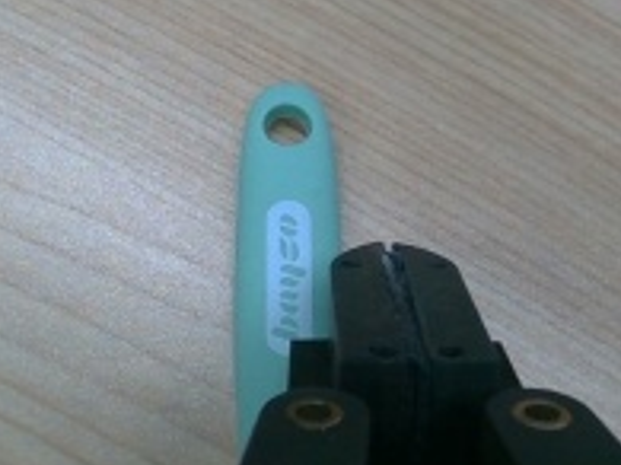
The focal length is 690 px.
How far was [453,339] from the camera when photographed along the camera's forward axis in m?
0.078

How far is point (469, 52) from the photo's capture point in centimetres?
12.8

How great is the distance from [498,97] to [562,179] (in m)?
0.019

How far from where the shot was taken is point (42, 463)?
0.106m

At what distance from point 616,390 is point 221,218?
0.072 meters

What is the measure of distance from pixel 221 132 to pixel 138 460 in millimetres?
56

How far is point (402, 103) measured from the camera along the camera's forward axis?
125 mm

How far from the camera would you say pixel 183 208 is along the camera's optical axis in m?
0.118

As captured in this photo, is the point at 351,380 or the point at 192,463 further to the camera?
the point at 192,463

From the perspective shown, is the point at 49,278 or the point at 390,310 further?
the point at 49,278

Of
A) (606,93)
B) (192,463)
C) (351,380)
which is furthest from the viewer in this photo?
(606,93)

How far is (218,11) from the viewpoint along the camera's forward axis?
0.421 ft

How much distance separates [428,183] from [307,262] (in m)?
0.030

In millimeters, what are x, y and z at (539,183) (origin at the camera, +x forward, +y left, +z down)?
(122, -41, -9)

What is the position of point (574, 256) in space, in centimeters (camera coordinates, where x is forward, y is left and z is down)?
(11.8, -4.6, 0.4)

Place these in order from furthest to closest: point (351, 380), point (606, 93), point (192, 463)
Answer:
point (606, 93) → point (192, 463) → point (351, 380)

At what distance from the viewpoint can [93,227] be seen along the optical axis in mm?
116

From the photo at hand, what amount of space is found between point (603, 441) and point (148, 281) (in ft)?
0.244

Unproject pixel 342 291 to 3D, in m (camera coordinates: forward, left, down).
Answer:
(0.086, -0.004, 0.007)

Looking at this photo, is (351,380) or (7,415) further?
(7,415)

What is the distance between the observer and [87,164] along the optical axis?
4.70 inches

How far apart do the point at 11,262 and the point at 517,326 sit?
84mm

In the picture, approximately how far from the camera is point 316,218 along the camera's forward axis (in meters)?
0.111
